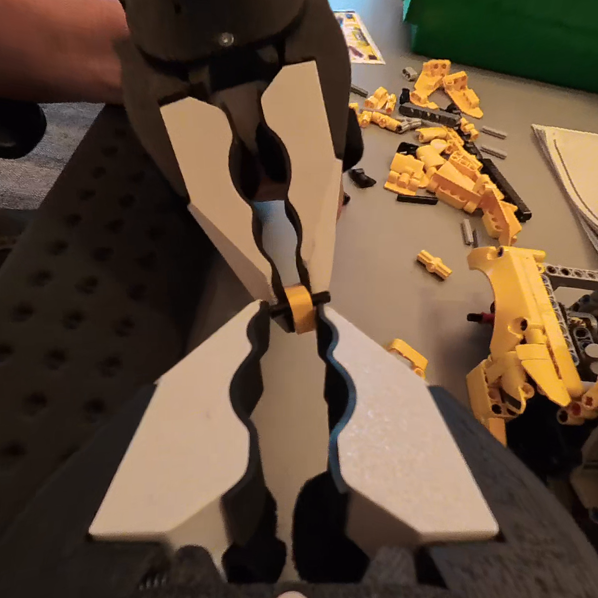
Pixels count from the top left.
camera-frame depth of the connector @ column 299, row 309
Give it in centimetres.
14.8 centimetres.
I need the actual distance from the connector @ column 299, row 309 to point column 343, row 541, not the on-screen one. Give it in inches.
4.0 inches.
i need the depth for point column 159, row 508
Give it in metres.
0.062 metres.
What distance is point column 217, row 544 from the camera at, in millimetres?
65 millimetres.
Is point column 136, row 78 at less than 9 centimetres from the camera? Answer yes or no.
No.
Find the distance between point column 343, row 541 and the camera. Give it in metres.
0.155 metres.
